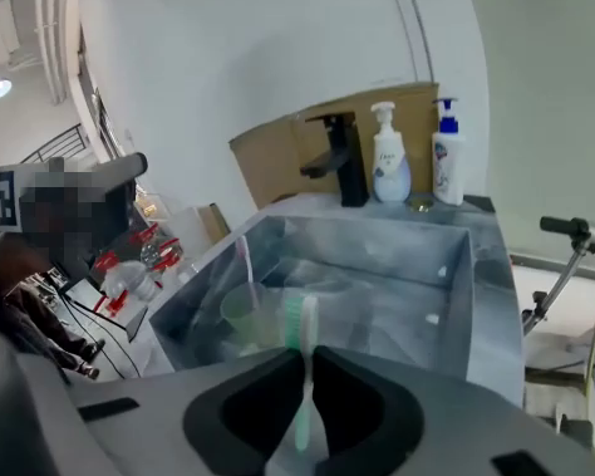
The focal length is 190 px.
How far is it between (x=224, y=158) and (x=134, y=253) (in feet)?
2.694

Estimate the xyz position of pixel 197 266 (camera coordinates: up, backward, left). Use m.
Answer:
(-0.057, -0.363, 0.206)

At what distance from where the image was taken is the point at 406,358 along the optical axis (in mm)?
215

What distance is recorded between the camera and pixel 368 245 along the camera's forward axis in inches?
13.29

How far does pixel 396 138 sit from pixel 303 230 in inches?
10.14

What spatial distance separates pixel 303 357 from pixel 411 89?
404 mm

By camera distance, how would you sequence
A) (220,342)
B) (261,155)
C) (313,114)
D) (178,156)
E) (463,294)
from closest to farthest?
(463,294), (220,342), (313,114), (261,155), (178,156)

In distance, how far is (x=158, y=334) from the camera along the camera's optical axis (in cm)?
25.9

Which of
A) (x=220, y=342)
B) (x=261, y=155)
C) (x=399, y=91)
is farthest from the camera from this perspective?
(x=261, y=155)

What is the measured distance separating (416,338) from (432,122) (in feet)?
1.178

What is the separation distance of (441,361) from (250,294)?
12.28 inches

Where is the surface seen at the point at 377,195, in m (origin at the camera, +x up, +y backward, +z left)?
(0.081, -0.332, -0.148)

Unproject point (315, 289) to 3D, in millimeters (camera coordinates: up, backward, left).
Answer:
(-109, -390, -38)

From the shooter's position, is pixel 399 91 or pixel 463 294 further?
pixel 399 91

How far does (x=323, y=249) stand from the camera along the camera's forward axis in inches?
16.58

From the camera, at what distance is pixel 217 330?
34.9 centimetres

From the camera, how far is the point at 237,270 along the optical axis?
416 mm

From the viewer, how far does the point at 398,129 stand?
0.981ft

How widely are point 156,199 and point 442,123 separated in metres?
2.060

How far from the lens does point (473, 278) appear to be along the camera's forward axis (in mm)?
153

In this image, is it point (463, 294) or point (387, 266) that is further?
point (387, 266)

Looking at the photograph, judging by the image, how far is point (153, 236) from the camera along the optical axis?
960 mm

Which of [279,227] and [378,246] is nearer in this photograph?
[378,246]
